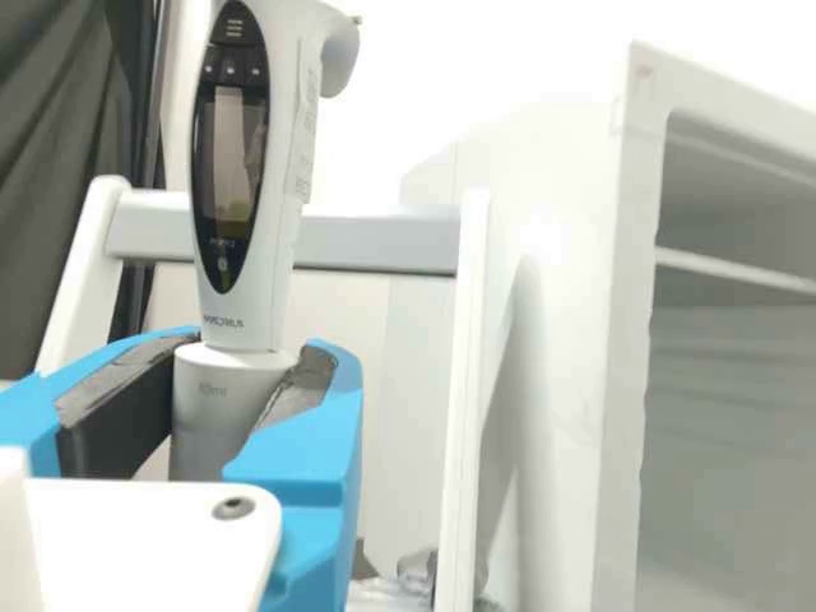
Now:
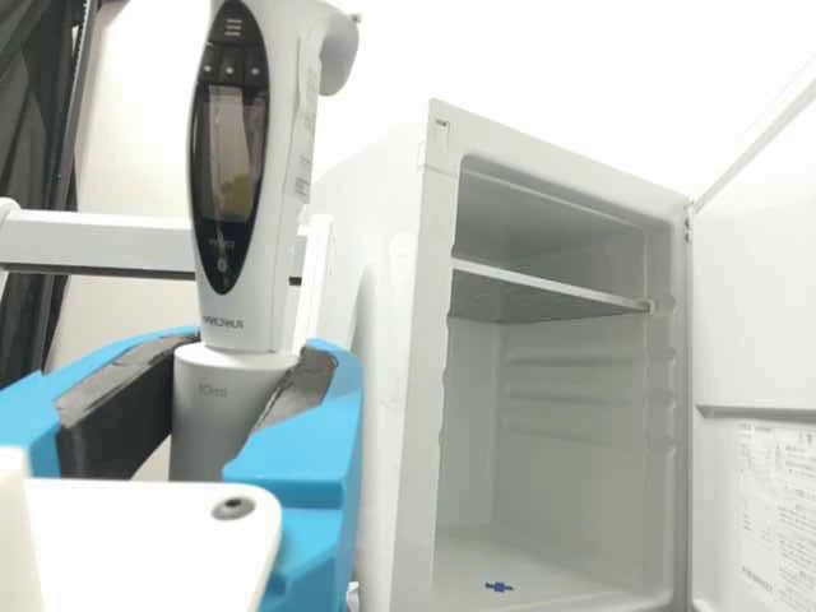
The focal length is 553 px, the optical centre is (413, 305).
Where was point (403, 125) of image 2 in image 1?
[587, 76]
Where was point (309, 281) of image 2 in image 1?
[467, 273]
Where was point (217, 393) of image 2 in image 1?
moved
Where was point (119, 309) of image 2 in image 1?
hidden
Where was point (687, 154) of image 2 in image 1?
out of view
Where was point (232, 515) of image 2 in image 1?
on the gripper
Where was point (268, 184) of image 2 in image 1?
moved
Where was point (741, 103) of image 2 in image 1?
out of view
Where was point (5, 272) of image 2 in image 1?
[120, 260]
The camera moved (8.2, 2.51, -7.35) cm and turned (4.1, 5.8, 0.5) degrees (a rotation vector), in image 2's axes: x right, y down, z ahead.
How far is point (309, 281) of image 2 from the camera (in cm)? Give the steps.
In image 1: (467, 273)
Lens distortion: small
With the camera's turn undone = (467, 273) rotated by (-4.1, -5.8, -0.5) degrees = (411, 312)
Shift in x = 411 - 309 = 102 px
Pixels from centre = 411 - 413 = -2 px
Depth = (focal length * move right - pixels from centre * move ahead) / shift = (553 * 8.2 - (-2) * (-7.35)) / 102 = (4534.6 - 14.7) / 102 = 4519.9 / 102 = 44.3 cm
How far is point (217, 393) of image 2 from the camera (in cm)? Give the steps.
In image 1: it moved, so can't triangulate
Estimated depth: about 11.7 cm
